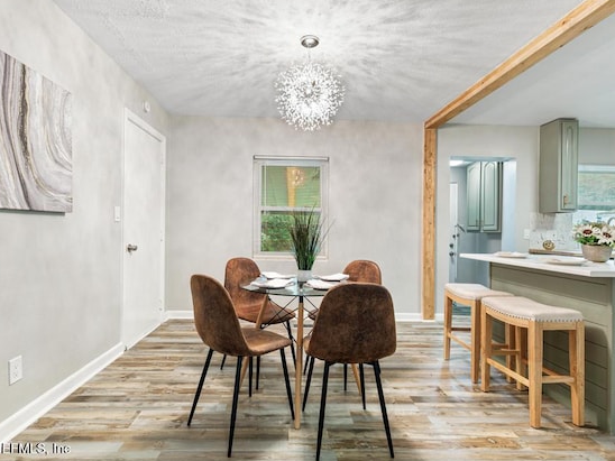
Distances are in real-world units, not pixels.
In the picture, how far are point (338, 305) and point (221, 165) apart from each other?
3.05 m

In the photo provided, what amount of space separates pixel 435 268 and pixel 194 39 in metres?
3.49

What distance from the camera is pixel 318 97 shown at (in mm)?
2696

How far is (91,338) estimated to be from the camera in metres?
2.58

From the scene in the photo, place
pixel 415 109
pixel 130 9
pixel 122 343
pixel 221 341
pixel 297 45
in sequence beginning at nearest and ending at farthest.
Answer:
pixel 221 341 → pixel 130 9 → pixel 297 45 → pixel 122 343 → pixel 415 109

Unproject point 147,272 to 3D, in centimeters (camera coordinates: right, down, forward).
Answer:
(-163, 42, 365)

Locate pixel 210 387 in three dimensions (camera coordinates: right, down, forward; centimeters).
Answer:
(-66, 107, 244)

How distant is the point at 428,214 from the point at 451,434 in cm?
278

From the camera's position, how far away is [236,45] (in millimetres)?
2575

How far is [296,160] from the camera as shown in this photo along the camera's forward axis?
14.3ft

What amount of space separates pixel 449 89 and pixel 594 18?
136 cm

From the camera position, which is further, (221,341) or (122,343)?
(122,343)

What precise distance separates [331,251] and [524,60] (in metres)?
2.61

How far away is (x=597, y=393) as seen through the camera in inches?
80.1

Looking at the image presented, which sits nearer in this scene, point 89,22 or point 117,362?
point 89,22

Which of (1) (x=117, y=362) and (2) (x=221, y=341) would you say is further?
(1) (x=117, y=362)

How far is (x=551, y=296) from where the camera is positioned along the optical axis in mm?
2416

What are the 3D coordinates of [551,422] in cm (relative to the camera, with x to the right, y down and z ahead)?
(139, 110, 207)

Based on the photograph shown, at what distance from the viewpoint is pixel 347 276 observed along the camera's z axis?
8.44 ft

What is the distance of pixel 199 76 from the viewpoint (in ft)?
10.3

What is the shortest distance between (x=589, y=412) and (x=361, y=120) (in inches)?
133

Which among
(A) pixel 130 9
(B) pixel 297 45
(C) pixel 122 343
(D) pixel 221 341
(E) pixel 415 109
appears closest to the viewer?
(D) pixel 221 341

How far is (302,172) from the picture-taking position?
14.4 ft
